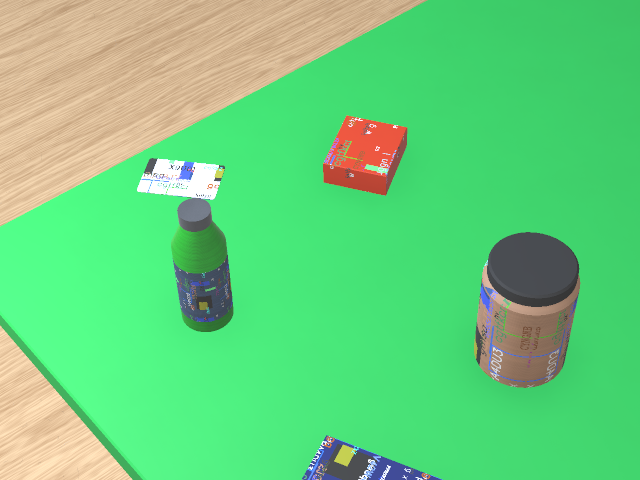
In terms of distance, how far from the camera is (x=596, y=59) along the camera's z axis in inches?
55.95

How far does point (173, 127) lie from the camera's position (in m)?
2.530

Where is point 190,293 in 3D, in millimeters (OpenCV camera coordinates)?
(-120, 50, 1101)

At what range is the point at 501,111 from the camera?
4.454 ft

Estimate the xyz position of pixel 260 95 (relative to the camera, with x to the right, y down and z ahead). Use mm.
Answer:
(-69, -169, 1386)

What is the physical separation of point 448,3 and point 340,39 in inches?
49.00

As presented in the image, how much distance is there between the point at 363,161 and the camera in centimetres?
126.0

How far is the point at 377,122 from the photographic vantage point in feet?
4.277

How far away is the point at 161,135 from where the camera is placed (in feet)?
8.243

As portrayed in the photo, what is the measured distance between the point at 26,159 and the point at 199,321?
1.450m

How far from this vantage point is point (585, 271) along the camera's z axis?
1183 millimetres

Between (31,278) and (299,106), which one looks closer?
(31,278)

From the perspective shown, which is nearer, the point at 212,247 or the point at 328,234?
the point at 212,247

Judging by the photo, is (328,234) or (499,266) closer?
(499,266)

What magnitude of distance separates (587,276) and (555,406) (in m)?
0.166

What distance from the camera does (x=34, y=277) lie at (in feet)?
3.910

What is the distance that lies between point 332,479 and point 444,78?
0.572 meters
